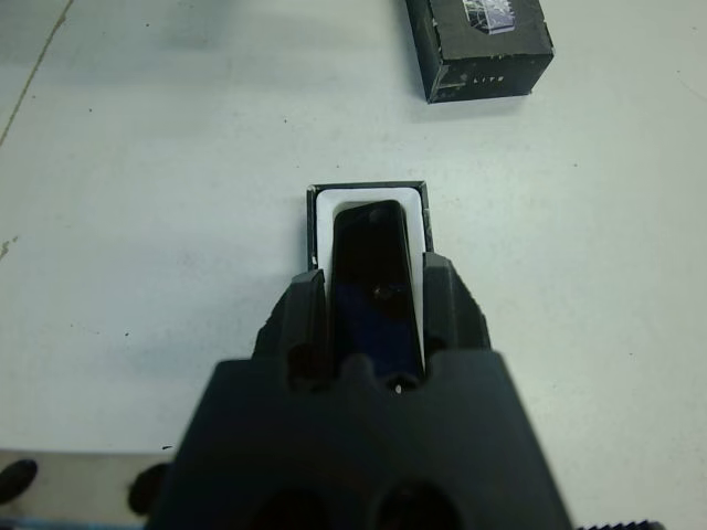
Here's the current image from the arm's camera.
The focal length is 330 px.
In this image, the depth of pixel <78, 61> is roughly 0.167 meters.
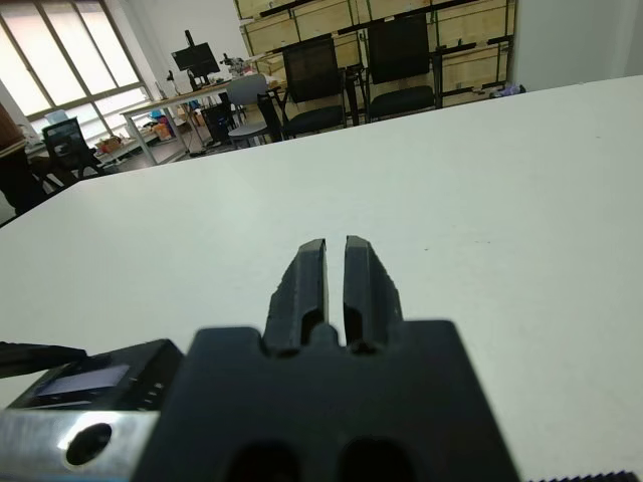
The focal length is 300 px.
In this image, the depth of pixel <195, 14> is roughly 3.352 meters.
